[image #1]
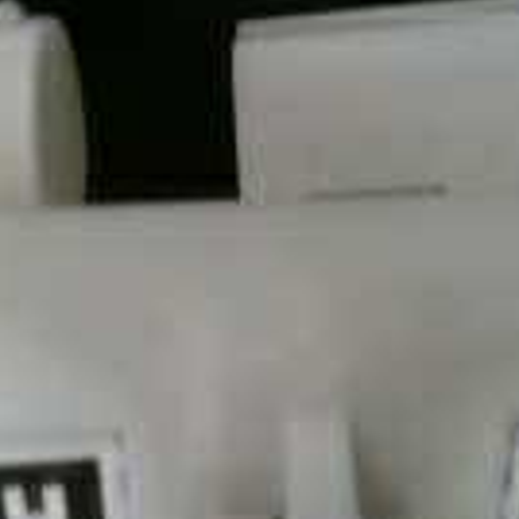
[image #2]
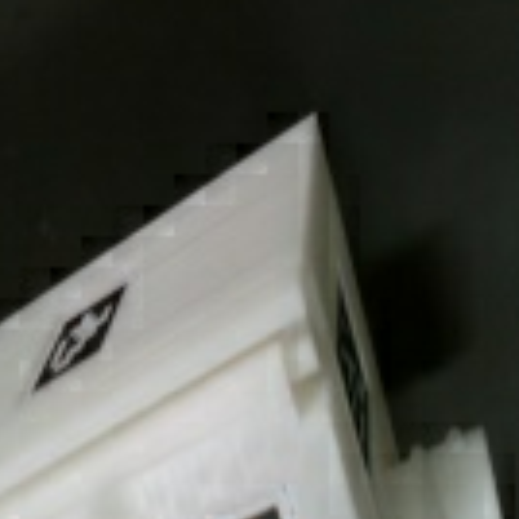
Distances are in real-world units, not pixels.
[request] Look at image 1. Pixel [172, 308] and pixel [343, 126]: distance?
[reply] Around 5.2 centimeters, point to point.
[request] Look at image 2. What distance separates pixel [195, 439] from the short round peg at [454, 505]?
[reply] I'd say 6.4 centimeters.
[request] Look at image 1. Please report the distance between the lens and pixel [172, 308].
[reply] Maybe 7.0 centimeters.
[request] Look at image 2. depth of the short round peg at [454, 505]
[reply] Close to 14.5 centimeters.
